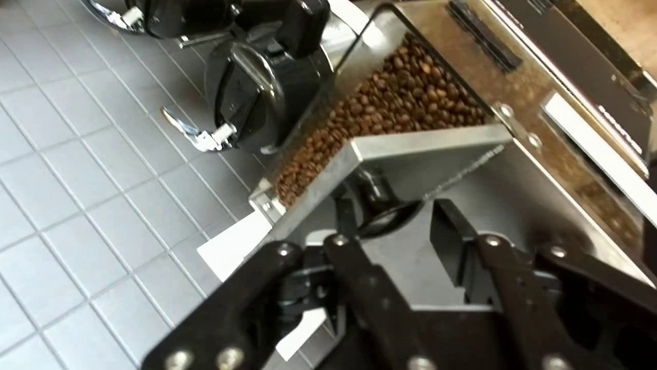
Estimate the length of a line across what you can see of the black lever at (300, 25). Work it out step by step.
Actual size: about 4.0 cm
Endpoints: (283, 20), (322, 33)
Size in pixels = sqrt((322 - 283)^2 + (33 - 20)^2) = 41 px
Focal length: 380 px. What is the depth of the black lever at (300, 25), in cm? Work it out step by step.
Depth = focal length * actual size / size in pixels = 380 * 4.0 / 41 = 37.1 cm
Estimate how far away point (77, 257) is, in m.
0.41
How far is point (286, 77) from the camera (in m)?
0.38
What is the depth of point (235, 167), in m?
0.56
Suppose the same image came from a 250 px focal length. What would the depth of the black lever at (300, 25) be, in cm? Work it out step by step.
Depth = focal length * actual size / size in pixels = 250 * 4.0 / 41 = 24.4 cm
